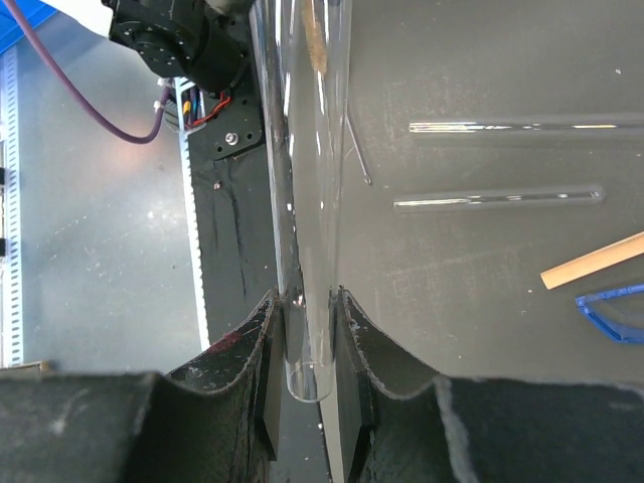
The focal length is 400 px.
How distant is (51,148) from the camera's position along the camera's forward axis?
0.59m

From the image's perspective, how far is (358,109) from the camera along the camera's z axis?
14.52 inches

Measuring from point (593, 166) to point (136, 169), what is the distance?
0.48m

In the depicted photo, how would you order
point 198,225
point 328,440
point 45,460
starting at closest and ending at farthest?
point 45,460, point 328,440, point 198,225

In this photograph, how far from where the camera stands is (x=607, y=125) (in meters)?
0.28

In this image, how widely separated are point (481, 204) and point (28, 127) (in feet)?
2.27

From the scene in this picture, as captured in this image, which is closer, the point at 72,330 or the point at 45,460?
the point at 45,460

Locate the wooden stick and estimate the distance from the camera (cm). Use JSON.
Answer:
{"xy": [594, 260], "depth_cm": 26.5}

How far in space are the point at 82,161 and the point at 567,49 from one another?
1.915 ft

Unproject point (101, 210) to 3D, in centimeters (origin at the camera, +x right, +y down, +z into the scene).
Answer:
(-29.3, -4.5, 52.0)

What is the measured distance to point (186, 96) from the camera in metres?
0.47

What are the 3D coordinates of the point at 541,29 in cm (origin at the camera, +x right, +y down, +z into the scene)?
(17.2, -16.8, 30.4)

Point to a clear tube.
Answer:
(303, 201)

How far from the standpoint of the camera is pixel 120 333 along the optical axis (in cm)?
47.8

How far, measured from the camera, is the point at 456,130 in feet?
1.07

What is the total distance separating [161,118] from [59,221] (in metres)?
0.23

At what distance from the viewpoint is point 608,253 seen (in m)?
0.26

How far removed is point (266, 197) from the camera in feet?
1.33

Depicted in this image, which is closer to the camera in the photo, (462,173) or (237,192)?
(462,173)
